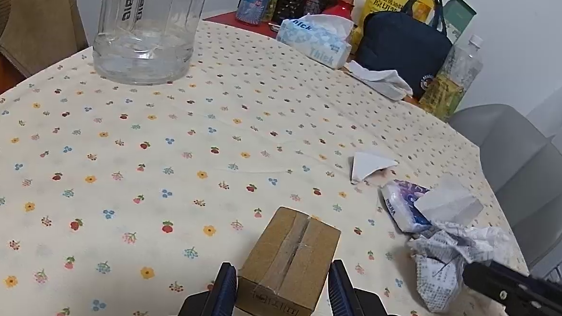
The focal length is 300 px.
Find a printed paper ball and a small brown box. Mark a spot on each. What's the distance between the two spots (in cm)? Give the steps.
Printed paper ball: at (448, 272), depth ≈ 18.3 cm
Small brown box: at (288, 267), depth ≈ 11.4 cm
Offset across the image ≈ 12.2 cm
Depth offset = 18.3 − 11.4 = 6.9 cm
Straight-line distance = √(offset across the image² + depth offset²) = √(12.2² + 6.9²) = 14.0 cm
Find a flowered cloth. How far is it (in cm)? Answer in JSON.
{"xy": [89, 176], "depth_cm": 16.6}
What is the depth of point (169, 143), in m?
0.218
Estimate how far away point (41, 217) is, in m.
0.131
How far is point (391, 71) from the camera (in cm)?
60.2
